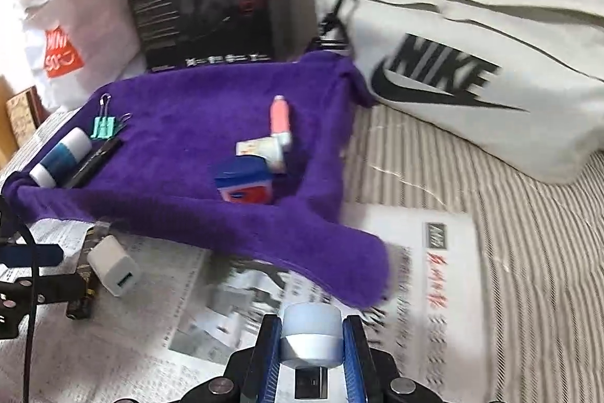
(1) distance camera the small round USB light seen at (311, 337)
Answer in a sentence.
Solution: Seen from the camera, the small round USB light seen at (311, 337) lies at a depth of 11 cm.
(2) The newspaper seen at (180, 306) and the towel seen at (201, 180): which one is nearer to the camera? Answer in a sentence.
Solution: When the newspaper seen at (180, 306) and the towel seen at (201, 180) are compared by distance to the camera, the closer is the newspaper.
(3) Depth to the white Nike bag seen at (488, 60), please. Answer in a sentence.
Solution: The distance between the lens and the white Nike bag seen at (488, 60) is 19 cm.
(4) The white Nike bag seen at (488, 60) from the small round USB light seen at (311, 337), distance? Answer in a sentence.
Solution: Measured point to point, the white Nike bag seen at (488, 60) and the small round USB light seen at (311, 337) are 23 cm apart.
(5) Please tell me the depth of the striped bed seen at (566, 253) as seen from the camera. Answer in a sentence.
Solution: The striped bed seen at (566, 253) lies at roughly 19 cm from the camera.
